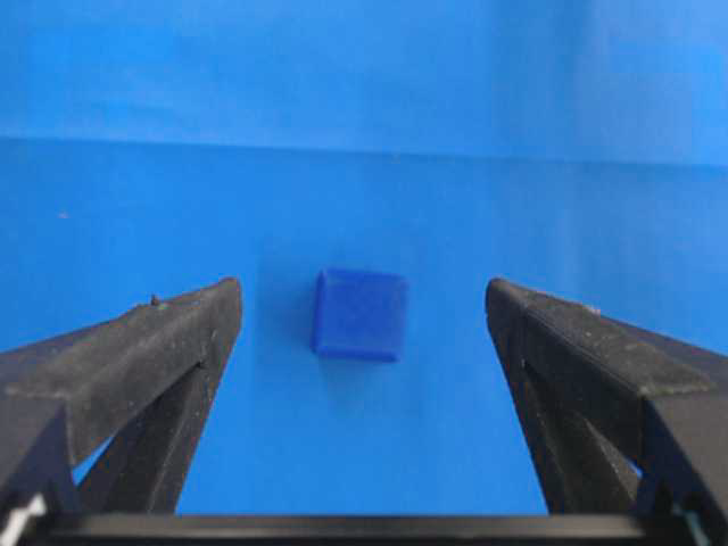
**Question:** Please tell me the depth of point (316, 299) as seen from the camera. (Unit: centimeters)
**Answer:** 32.3 centimeters.

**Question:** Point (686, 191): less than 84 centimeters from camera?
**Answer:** Yes.

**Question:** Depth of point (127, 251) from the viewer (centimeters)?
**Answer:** 34.2 centimeters.

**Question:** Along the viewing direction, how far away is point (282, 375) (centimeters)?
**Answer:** 33.9 centimeters.

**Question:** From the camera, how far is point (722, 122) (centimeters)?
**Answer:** 35.9 centimeters.

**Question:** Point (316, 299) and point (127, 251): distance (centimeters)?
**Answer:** 9.5 centimeters.

